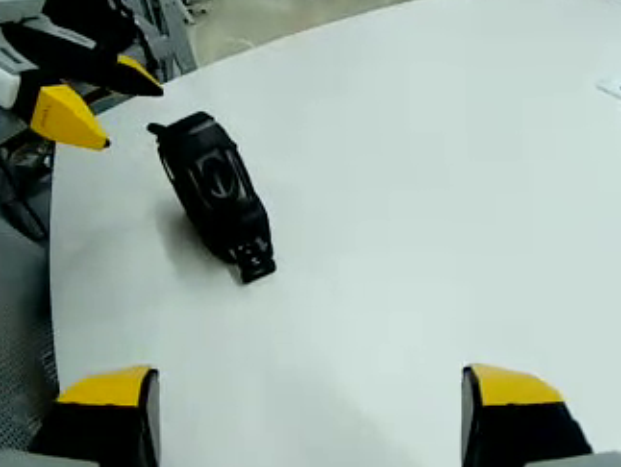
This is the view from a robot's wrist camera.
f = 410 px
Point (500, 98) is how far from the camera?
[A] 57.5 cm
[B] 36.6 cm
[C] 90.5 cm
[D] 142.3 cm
B
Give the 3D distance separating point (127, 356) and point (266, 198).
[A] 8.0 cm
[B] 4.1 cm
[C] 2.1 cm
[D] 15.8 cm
D
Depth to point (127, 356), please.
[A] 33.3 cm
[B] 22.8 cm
B
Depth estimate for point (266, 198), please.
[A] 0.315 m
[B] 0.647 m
A
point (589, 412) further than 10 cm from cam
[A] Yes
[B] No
A
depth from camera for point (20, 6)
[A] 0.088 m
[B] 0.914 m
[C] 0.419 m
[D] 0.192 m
D
